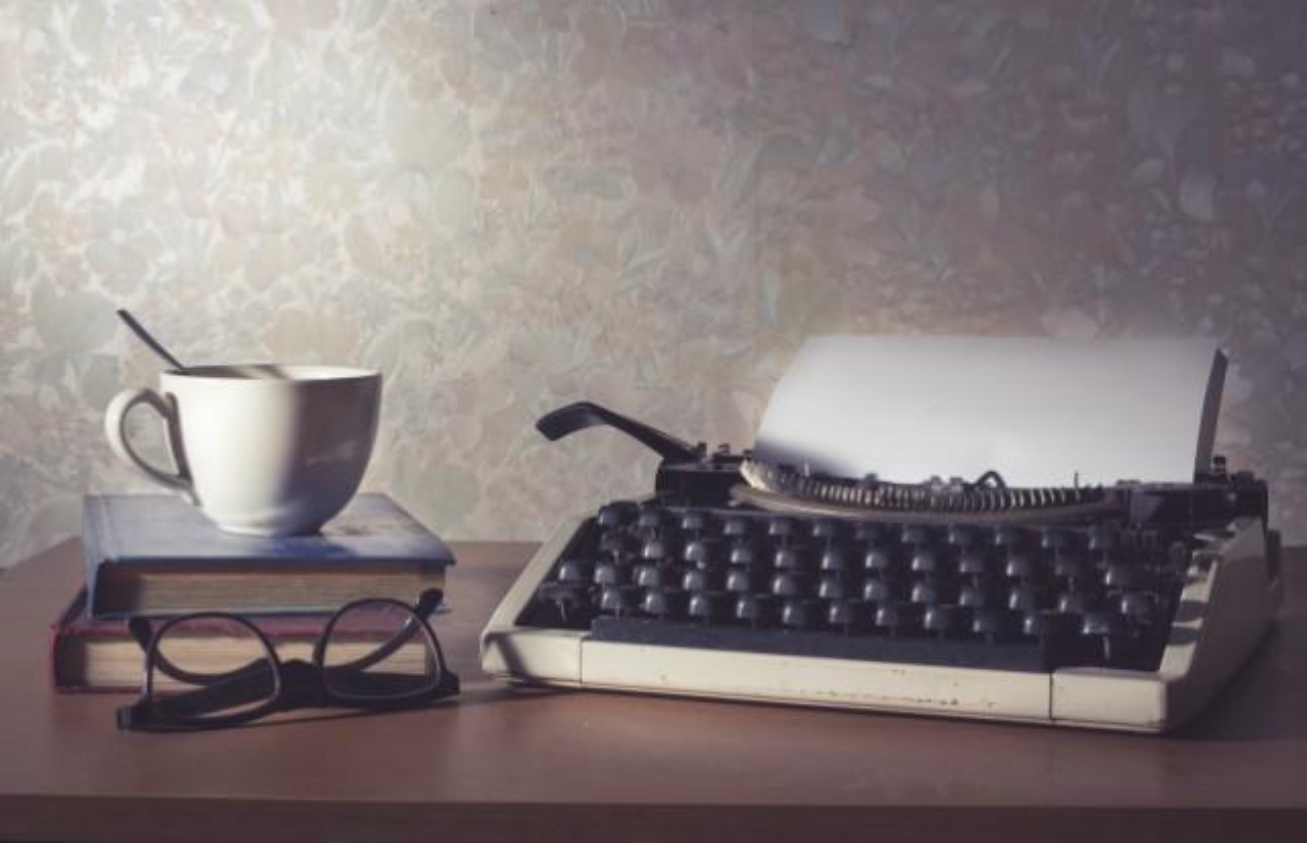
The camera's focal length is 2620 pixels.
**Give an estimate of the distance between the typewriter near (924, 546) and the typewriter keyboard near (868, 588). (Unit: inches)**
1.5 in

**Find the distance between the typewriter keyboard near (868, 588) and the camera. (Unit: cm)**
106.5 cm

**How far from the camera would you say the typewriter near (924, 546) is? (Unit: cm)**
108.8 cm

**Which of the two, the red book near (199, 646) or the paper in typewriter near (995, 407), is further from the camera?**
the paper in typewriter

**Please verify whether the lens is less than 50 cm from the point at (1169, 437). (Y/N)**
N

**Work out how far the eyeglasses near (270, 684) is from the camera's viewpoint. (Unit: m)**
1.050 m

